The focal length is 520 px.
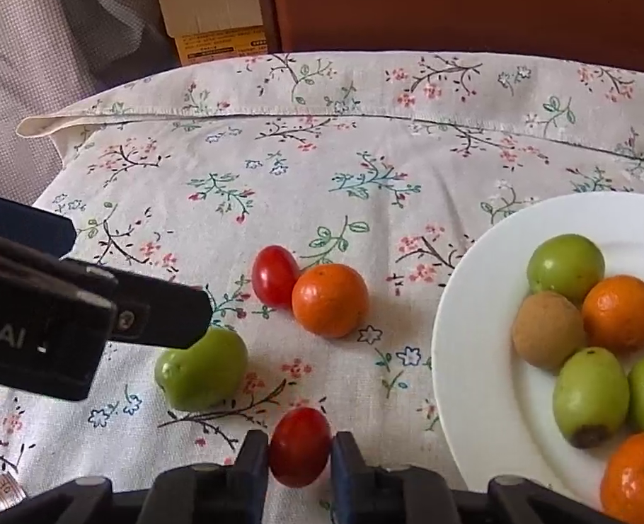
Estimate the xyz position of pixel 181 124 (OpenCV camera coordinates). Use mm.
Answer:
(-97, -97, 352)

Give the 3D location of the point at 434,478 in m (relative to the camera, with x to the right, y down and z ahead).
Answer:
(0.022, 0.040, 0.091)

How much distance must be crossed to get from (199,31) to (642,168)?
1.384ft

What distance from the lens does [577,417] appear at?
148 mm

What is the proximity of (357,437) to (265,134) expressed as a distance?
21.7 cm

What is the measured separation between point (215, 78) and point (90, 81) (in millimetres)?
202

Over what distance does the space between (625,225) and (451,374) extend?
0.416ft

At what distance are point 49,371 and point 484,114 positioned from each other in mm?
300

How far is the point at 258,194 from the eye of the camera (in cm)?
27.9

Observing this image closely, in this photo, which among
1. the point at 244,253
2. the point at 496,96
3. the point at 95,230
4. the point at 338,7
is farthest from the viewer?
the point at 338,7

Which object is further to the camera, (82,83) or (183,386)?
(82,83)

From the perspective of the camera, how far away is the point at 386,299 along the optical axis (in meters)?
0.221

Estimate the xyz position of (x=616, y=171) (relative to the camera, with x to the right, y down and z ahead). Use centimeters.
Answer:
(18.0, -6.0, 28.6)

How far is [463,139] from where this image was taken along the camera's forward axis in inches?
12.31

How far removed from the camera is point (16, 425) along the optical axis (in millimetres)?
188

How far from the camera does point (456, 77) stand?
0.316m

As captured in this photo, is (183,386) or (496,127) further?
(496,127)

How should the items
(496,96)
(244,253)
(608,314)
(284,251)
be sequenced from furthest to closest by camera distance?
1. (496,96)
2. (244,253)
3. (284,251)
4. (608,314)

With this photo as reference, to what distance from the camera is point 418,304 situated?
0.710 ft

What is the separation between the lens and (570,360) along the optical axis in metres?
0.163

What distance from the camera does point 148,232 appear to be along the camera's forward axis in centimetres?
26.9

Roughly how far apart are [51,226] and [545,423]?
0.632 feet

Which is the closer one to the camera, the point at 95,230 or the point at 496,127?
the point at 95,230
